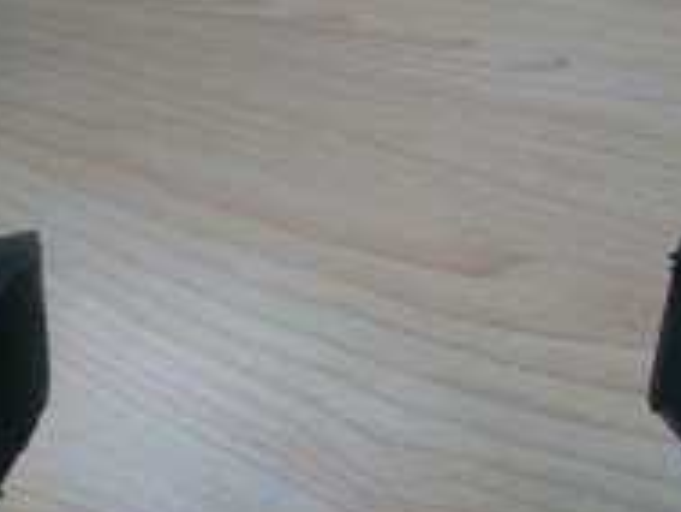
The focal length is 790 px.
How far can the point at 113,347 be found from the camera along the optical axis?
184 millimetres

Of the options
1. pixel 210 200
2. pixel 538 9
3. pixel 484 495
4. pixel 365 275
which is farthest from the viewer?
pixel 538 9

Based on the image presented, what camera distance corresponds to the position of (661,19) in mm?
291

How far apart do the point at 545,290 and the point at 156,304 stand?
0.315ft

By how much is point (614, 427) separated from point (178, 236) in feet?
0.38

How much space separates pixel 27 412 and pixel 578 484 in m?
0.11

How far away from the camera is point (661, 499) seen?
158 mm

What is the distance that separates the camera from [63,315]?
191 mm

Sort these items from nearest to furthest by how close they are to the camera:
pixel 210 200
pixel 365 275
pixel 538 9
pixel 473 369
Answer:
pixel 473 369
pixel 365 275
pixel 210 200
pixel 538 9

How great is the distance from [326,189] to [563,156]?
7.0 cm

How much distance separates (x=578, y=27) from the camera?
0.29 meters

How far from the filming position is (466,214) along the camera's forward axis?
0.22 m

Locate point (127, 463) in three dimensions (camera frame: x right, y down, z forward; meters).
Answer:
(-0.045, 0.044, 0.162)

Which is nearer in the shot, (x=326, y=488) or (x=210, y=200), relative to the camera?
(x=326, y=488)

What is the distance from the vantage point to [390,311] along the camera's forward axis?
19.2cm

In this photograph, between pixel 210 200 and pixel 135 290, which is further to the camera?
pixel 210 200

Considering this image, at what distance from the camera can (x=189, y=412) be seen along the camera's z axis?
6.73 inches

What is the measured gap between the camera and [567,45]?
27.9 centimetres

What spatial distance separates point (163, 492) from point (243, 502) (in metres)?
0.02

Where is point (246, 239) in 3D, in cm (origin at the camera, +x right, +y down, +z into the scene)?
(-2.6, -0.4, 21.0)

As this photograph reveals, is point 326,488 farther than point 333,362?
No

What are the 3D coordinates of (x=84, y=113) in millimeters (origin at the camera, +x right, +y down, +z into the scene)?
(-86, -47, 254)

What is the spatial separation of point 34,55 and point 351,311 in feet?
0.56
